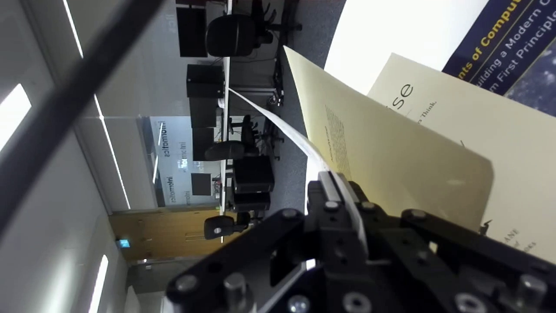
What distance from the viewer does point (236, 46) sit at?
3.02 metres

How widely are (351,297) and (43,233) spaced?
14.471ft

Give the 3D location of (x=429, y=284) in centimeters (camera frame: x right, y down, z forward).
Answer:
(4.0, 3.3, 7.6)

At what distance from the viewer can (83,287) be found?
420.7cm

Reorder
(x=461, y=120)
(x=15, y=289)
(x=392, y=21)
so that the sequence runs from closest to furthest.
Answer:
1. (x=461, y=120)
2. (x=392, y=21)
3. (x=15, y=289)

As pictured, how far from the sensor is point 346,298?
0.07 metres

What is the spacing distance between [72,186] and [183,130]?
68.57 inches

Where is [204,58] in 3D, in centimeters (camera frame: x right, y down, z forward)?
(-86.3, -122.2, 373.4)

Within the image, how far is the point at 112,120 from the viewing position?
4411mm

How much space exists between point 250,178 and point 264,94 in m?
1.24

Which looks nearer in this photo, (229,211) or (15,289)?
(15,289)

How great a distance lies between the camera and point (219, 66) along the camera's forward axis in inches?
147.81

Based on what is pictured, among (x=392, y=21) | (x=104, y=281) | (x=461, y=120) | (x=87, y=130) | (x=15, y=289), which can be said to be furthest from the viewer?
(x=104, y=281)

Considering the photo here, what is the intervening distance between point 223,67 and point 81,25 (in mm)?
1754

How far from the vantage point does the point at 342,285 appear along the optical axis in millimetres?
76

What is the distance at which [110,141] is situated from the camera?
4.66m

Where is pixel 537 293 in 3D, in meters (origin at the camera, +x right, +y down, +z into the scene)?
(0.071, 0.037, 0.080)

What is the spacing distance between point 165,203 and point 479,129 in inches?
242.06

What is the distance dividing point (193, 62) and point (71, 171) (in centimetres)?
236.2

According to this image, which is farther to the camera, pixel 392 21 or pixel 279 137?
pixel 279 137

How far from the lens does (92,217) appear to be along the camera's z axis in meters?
4.83

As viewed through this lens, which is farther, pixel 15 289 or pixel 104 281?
pixel 104 281

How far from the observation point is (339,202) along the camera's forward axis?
13.0cm
